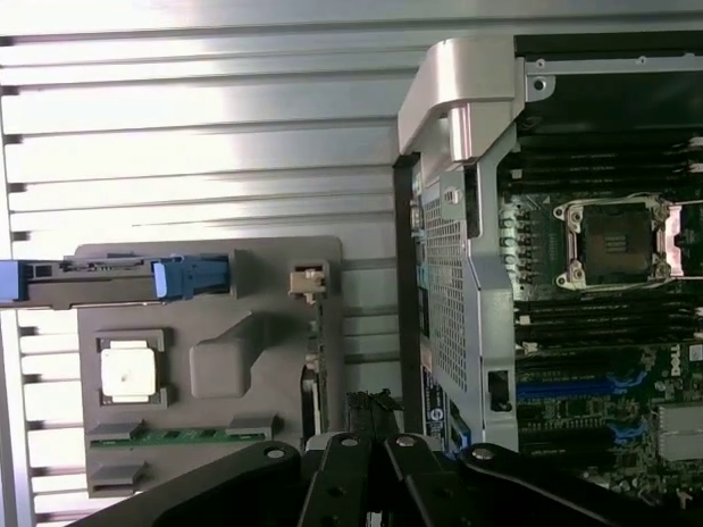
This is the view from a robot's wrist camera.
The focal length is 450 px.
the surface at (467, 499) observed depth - 8.0 centimeters
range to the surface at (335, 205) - 37.8 centimeters
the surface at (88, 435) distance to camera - 34.2 centimeters
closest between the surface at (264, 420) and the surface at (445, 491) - the surface at (445, 491)
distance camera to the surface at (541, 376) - 36.5 centimeters
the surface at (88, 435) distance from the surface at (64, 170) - 21.7 centimeters
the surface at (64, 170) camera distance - 37.2 centimeters
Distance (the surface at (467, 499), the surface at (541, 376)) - 32.0 centimeters
